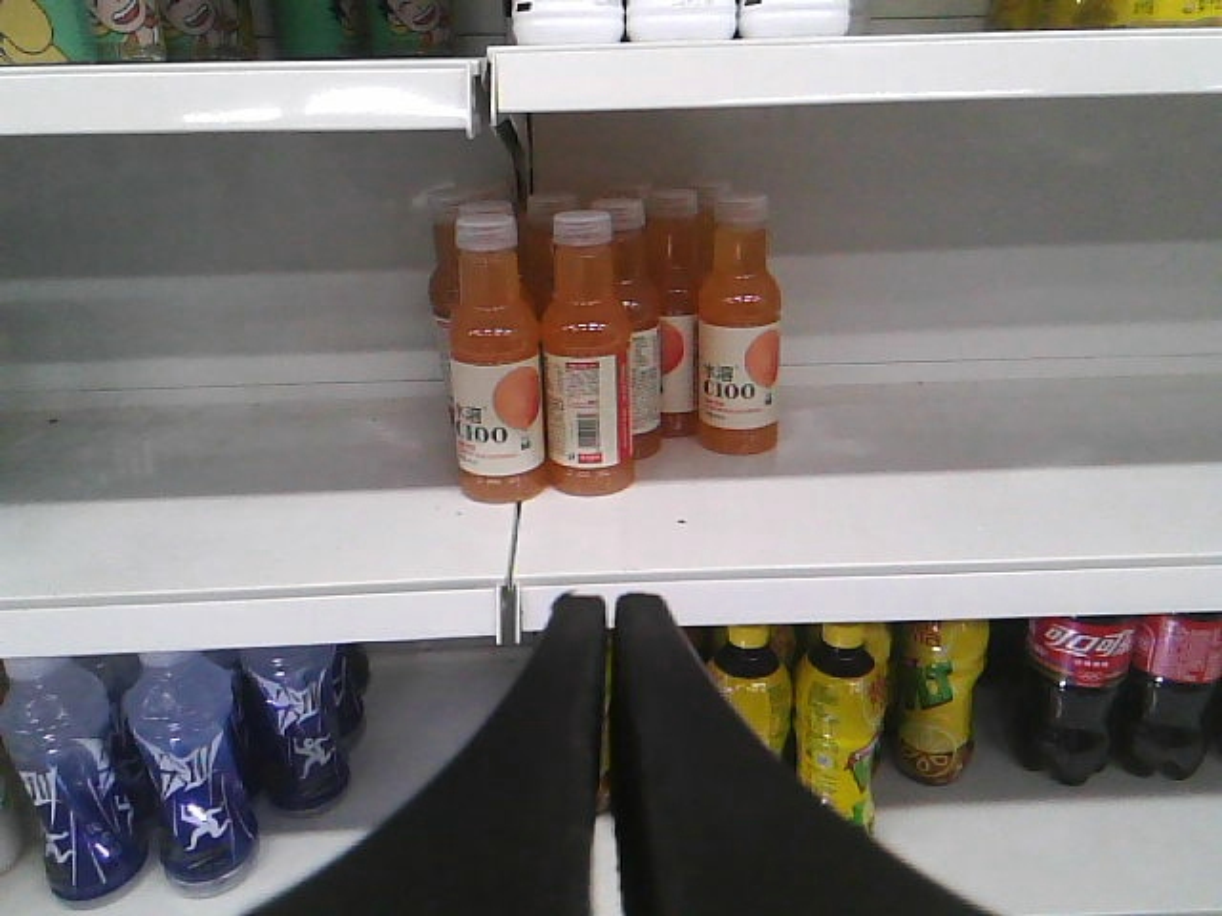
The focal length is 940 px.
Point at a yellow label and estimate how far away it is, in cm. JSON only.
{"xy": [837, 710], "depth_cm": 68.5}
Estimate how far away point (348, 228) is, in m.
0.834
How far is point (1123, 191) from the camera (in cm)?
83.7
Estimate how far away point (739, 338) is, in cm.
70.7
